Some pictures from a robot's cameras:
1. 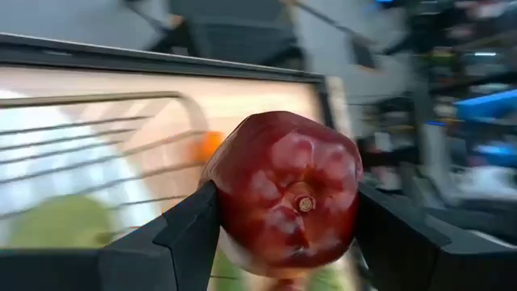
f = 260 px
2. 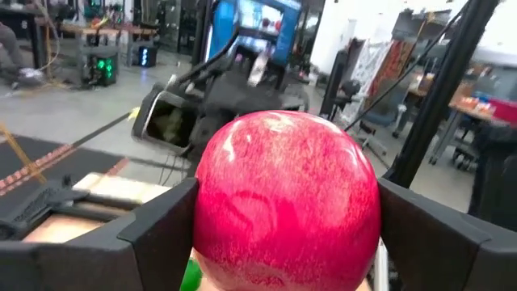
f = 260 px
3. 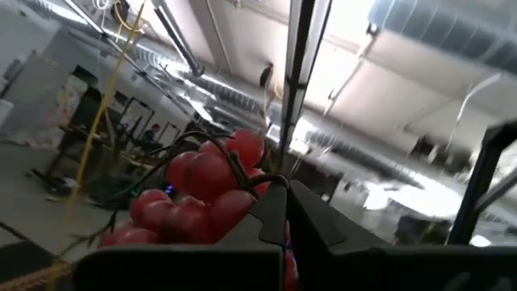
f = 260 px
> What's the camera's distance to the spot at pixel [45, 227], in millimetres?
Roughly 2834 mm
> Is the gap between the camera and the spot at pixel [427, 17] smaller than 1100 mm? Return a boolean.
False
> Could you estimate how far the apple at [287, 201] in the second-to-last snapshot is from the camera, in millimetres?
Roughly 82 mm
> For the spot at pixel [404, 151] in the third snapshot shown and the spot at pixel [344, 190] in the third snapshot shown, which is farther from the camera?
The spot at pixel [344, 190] in the third snapshot shown
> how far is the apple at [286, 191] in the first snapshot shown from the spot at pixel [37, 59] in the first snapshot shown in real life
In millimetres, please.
Roughly 254 mm
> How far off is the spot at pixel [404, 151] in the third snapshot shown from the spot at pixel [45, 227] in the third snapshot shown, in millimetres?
Roughly 5205 mm
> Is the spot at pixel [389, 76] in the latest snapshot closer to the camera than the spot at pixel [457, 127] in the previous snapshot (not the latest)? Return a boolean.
True
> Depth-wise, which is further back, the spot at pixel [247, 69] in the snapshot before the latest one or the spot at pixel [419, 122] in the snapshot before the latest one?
The spot at pixel [419, 122] in the snapshot before the latest one
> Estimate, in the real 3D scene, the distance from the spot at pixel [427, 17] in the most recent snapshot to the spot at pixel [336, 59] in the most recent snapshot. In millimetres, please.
Roughly 1684 mm
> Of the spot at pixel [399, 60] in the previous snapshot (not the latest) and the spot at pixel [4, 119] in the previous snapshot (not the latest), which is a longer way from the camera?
The spot at pixel [399, 60] in the previous snapshot (not the latest)
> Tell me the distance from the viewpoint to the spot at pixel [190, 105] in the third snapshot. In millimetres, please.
Roughly 5654 mm
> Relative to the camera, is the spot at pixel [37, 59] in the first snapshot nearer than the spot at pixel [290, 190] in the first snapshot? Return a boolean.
False
